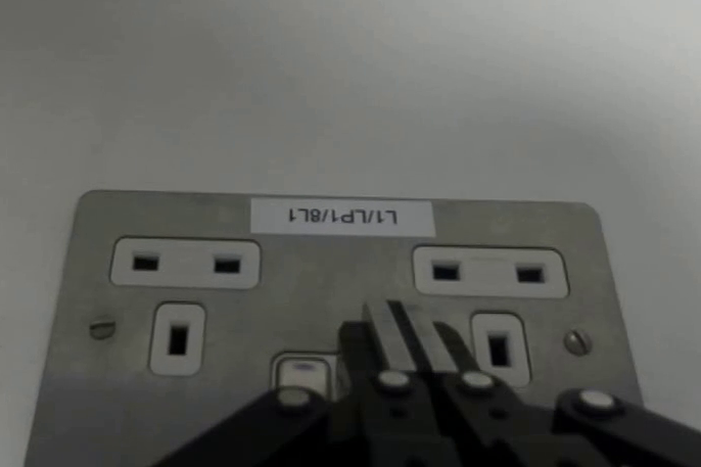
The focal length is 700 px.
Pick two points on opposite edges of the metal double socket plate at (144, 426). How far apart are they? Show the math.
True size ≈ 15.1 cm
Edges: (47, 354), (607, 254)
Size in the image = sqrt((607 - 47)^2 + (354 - 254)^2) = 569 px
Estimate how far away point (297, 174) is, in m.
0.20
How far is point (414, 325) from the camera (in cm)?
15.4
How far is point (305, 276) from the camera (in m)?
0.19
